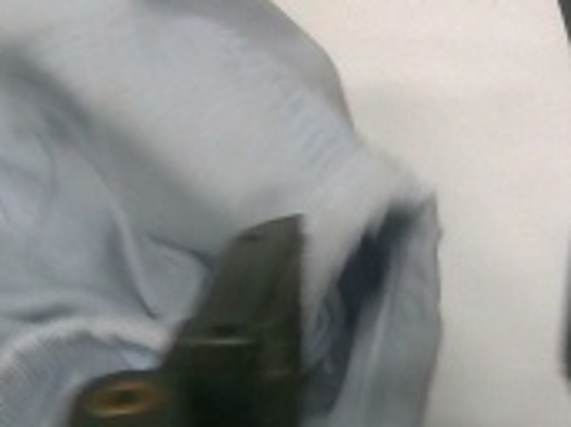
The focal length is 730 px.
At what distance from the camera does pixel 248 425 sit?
7.2 centimetres

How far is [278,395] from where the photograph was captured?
76 millimetres

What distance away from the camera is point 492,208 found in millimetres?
258

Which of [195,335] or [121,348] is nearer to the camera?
[195,335]

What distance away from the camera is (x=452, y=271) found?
0.240 metres

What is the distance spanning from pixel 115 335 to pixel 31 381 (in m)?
0.023

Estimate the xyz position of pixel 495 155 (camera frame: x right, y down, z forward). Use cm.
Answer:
(8.2, -2.3, 27.7)

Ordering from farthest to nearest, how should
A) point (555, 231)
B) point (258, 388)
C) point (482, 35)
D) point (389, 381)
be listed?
point (482, 35), point (555, 231), point (389, 381), point (258, 388)

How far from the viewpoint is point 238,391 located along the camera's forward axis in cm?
7.1

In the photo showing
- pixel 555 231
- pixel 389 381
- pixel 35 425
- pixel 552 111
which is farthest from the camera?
pixel 552 111

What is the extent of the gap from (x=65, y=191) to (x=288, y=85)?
0.094 metres

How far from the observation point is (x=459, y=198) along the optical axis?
0.263 meters

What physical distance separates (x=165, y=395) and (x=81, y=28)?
0.147 m

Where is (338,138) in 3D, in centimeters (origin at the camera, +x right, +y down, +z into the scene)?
(1.2, -1.6, 15.8)

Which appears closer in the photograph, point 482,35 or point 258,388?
point 258,388

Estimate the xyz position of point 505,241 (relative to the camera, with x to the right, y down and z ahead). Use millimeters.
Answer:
(77, 10, 247)

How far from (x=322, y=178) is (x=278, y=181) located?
0.043 ft

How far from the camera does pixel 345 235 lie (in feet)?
0.448

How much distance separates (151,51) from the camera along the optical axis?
0.186 meters

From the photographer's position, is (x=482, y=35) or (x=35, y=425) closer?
(x=35, y=425)

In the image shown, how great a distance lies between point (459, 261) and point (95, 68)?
13.1cm

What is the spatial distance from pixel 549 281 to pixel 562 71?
0.388ft

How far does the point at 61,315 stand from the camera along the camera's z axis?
212 millimetres
